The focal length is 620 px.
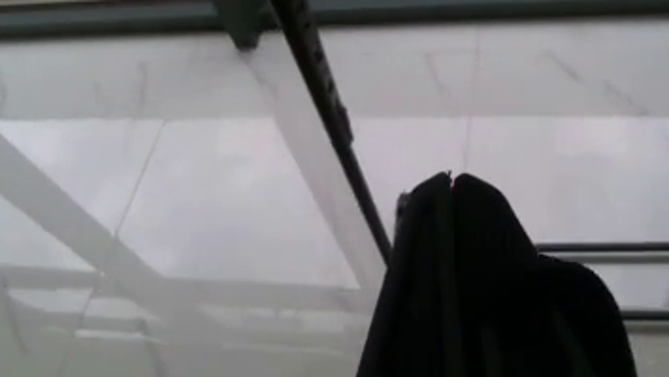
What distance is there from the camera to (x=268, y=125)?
152.4 cm

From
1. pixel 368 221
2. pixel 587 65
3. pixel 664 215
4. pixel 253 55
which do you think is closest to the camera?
pixel 368 221

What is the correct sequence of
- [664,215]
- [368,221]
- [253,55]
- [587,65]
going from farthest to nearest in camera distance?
[253,55] → [587,65] → [664,215] → [368,221]

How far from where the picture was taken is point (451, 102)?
1.443 metres

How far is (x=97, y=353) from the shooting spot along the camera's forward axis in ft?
4.161

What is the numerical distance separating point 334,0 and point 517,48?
1.619 feet

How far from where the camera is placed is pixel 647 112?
1304 millimetres

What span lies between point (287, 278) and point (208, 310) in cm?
17.0

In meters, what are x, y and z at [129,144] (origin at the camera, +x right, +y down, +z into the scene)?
(-0.503, -0.107, 1.588)

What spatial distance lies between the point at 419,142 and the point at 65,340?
0.854 metres

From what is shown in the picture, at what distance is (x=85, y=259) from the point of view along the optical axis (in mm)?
1409

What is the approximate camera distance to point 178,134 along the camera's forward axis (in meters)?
1.570

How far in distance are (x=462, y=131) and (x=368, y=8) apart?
44.2cm

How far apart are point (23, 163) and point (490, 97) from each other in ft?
3.819

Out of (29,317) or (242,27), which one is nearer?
(29,317)

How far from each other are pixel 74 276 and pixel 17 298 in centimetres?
12.5

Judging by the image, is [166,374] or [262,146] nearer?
[166,374]

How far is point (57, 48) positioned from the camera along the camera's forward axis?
1.861m

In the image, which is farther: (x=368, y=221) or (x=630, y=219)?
(x=630, y=219)

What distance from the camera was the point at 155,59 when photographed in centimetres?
174.6

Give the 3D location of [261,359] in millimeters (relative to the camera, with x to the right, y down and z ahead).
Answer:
(-139, 329, 1191)

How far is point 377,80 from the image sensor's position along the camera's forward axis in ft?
5.017

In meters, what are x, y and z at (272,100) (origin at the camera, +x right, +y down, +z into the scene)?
(-0.151, -0.216, 1.568)
